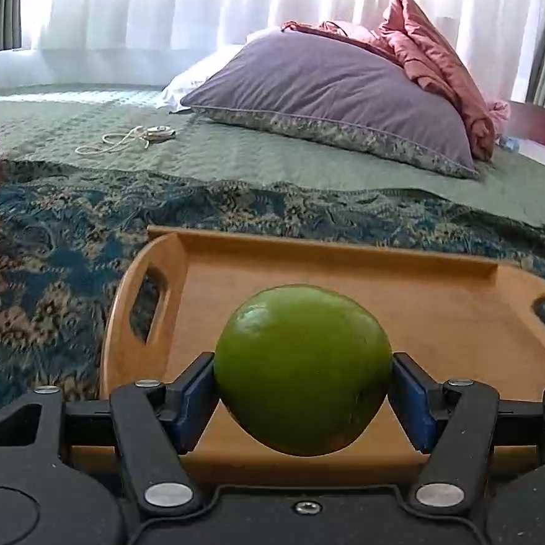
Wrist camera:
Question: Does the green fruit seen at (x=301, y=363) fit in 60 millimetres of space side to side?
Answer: yes

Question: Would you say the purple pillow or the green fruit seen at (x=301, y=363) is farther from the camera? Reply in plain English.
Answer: Given the purple pillow and the green fruit seen at (x=301, y=363), the farther one from the lens is the purple pillow.

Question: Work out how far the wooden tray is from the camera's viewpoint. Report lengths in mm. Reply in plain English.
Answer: Measured from the camera, the wooden tray is 375 millimetres away.

